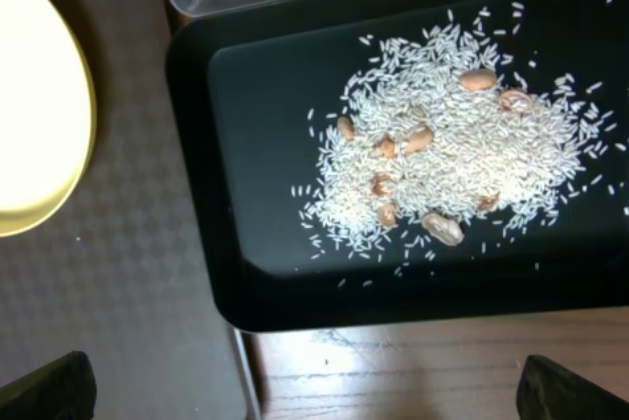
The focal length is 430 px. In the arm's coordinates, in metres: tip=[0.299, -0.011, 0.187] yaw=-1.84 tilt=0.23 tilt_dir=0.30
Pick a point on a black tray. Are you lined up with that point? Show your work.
Black tray: pixel (261, 62)
Spot straight below the gripper: (339, 217)
Offset right in the picture: about -0.051 m
Offset up in the picture: about 0.097 m
Picture right, in the arm's axes = (cos(yaw), sin(yaw)) = (cos(-1.84), sin(-1.84)) = (-0.266, -0.964)
Picture up, in the arm's axes = (-sin(yaw), cos(yaw)) = (0.964, -0.266)
Move = offset right * picture right + offset up * picture up = -0.051 * (-0.266, -0.964) + 0.097 * (0.964, -0.266) = (0.107, 0.023) m
Target = tip + move = (0.299, -0.011) + (0.107, 0.023) = (0.406, 0.012) m
Length of the move = sqrt(0.107^2 + 0.023^2) = 0.109 m
Lined up (within 0.02 m)? 0.109 >= 0.02, so no
